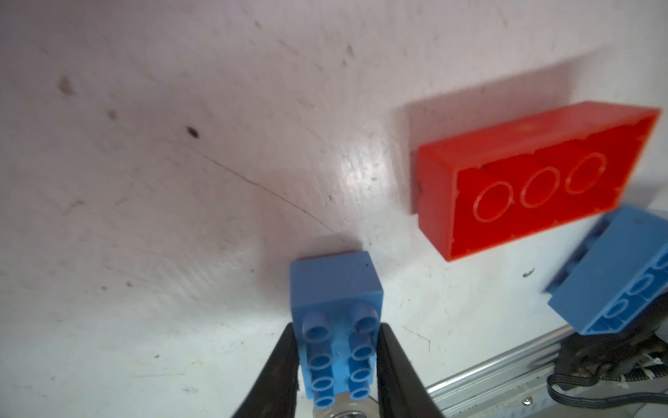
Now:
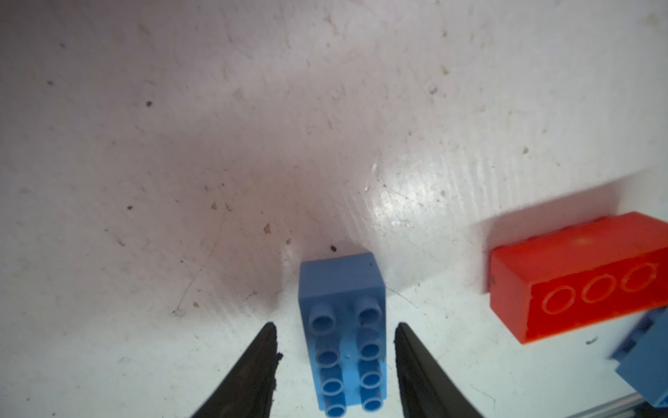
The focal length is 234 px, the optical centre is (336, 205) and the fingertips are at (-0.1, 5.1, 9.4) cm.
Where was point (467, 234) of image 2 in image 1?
[389, 125]
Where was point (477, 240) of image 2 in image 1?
[401, 136]
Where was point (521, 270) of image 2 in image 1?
[446, 157]
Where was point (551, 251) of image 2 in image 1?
[488, 136]
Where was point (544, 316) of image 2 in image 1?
[474, 224]
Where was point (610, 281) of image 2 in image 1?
[553, 178]
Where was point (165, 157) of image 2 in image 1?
out of view
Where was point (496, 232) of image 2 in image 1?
[425, 124]
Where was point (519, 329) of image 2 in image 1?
[445, 243]
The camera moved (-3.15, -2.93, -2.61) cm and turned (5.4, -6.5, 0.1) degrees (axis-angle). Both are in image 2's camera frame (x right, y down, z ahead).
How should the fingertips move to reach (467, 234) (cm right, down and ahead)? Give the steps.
Same point in image 1: (389, 125)
Lens distortion: small
Without the rotation = (389, 125) rotated by (-5.4, 6.5, -0.1) degrees = (416, 147)
Shift in y = 147 - 234 = -87 px
Pixels from centre = 147 - 205 = -58 px
Depth = (focal length * move down - pixels from centre * move ahead) / shift = (234 * (-2.93) - (-58) * (-2.61)) / (-87) = (-685.62 - 151.38) / (-87) = -837 / (-87) = 9.6 cm
Right of the camera = (x - centre x) * depth / focal length = (467 - 336) * 9.6 / 234 = 5.4 cm
Down from the camera = (y - centre y) * depth / focal length = (234 - 205) * 9.6 / 234 = 1.2 cm
From the fingertips = (right, down, depth) - fingertips = (5.4, 1.2, 9.6) - (-0.1, 5.1, 9.4) = (5.5, -3.9, 0.2) cm
Between the fingers? no
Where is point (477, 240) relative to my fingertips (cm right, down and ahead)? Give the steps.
Same point in image 1: (401, 136)
Lens distortion: small
Without the rotation = (401, 136) rotated by (-5.4, 6.5, -0.1) degrees = (429, 157)
Shift in y = 157 - 240 = -83 px
Pixels from centre = 157 - 205 = -48 px
Depth = (focal length * move down - pixels from centre * move ahead) / shift = (234 * (-2.93) - (-48) * (-2.61)) / (-83) = (-685.62 - 125.28) / (-83) = -810.9 / (-83) = 9.8 cm
Right of the camera = (x - centre x) * depth / focal length = (477 - 336) * 9.8 / 234 = 5.9 cm
Down from the camera = (y - centre y) * depth / focal length = (240 - 205) * 9.8 / 234 = 1.5 cm
From the fingertips = (right, down, depth) - fingertips = (5.9, 1.5, 9.8) - (-0.1, 5.1, 9.4) = (6.0, -3.6, 0.4) cm
Between the fingers? no
